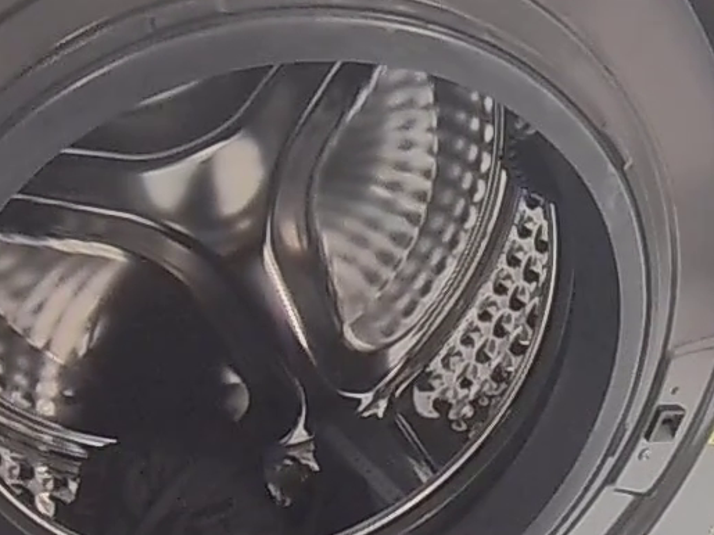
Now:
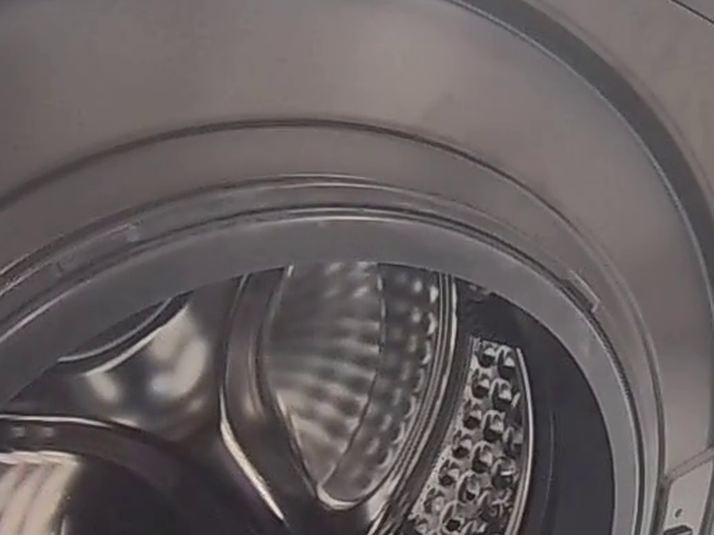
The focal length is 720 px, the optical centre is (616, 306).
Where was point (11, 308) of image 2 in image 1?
[102, 54]
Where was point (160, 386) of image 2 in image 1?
[212, 201]
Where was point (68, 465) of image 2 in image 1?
[115, 261]
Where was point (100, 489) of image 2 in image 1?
[141, 291]
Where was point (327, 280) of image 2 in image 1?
[388, 129]
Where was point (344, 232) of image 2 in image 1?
[408, 41]
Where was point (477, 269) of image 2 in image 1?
[525, 104]
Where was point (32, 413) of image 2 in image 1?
[88, 205]
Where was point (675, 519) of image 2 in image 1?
[671, 396]
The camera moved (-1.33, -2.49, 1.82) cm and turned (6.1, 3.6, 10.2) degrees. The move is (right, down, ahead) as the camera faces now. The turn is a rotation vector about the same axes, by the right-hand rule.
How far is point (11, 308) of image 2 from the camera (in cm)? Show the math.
In image 1: (102, 54)
Lens distortion: too large to triangulate
Depth by eye ≈ 14.1 cm
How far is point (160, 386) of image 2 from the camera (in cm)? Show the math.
In image 1: (212, 201)
Lens distortion: too large to triangulate
Depth by eye ≈ 42.8 cm
